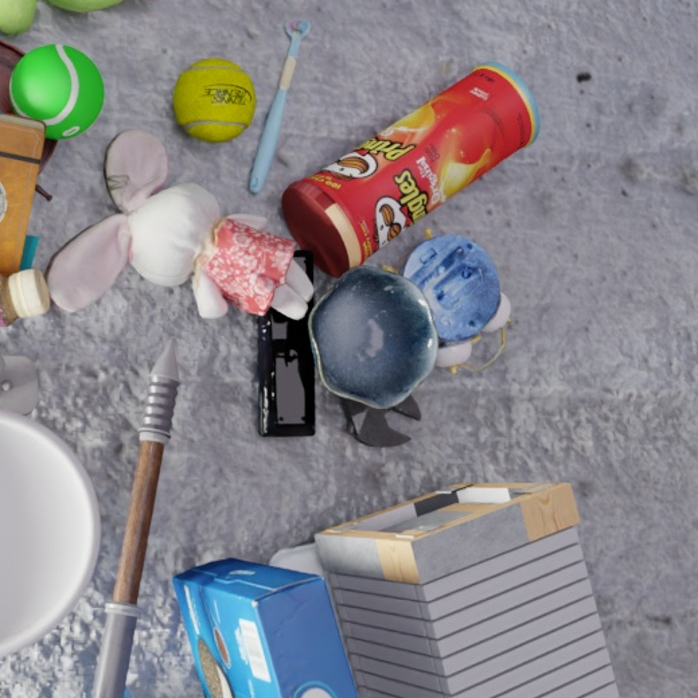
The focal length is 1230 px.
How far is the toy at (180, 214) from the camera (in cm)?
93.8
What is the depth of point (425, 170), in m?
0.969
